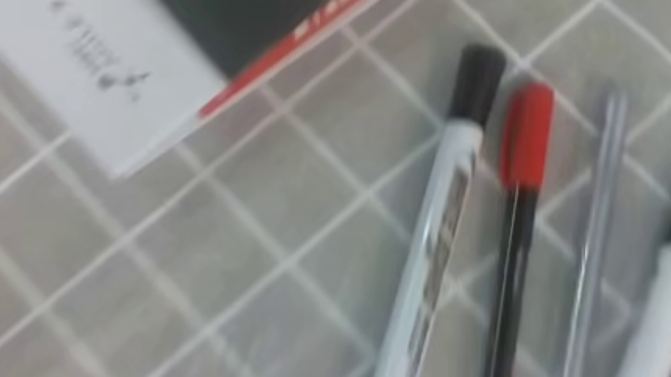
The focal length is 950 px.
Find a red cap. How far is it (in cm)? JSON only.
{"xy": [531, 106], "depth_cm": 32.4}
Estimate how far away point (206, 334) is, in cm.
32.4
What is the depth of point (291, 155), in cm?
33.3
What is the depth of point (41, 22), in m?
0.330
